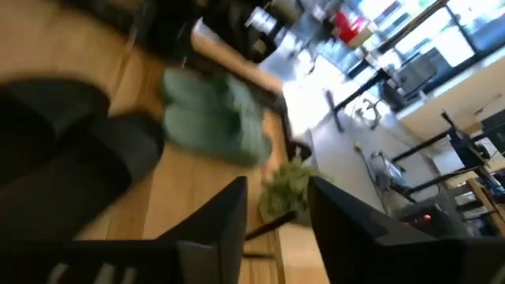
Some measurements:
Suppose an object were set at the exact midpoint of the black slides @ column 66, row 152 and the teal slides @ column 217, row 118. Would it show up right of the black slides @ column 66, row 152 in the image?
Yes.

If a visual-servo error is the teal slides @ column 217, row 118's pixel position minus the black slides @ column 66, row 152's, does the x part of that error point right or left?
Right.

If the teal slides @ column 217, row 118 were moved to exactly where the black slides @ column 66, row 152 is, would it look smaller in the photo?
No.

